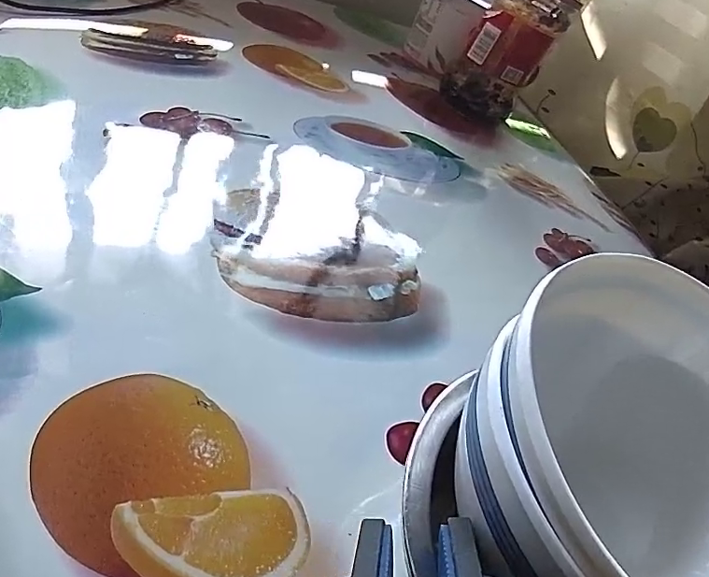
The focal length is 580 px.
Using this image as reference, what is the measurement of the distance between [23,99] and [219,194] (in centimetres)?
12.4

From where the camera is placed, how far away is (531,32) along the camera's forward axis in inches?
15.68

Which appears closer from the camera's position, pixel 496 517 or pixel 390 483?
pixel 496 517

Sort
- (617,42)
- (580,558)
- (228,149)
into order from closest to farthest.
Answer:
(580,558), (228,149), (617,42)

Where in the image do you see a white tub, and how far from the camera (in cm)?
[446,12], 46.3 cm

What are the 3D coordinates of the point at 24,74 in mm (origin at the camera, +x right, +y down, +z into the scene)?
(-181, -124, 263)

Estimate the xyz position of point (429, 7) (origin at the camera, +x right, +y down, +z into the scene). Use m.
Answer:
(0.061, -0.260, 0.480)

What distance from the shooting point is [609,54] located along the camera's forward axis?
0.556 metres

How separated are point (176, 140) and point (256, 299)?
0.354ft

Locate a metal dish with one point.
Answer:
[428,456]

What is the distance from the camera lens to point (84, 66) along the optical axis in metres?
0.288

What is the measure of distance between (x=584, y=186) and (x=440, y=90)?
144 millimetres

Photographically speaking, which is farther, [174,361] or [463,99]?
[463,99]

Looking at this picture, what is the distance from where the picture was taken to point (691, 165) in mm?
572

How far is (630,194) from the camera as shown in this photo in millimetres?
589

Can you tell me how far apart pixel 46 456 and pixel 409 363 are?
5.30 inches

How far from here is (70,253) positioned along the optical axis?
7.49 inches

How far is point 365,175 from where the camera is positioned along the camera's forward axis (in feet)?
1.012

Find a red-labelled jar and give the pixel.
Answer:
(521, 31)

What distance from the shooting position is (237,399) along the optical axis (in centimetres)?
17.5
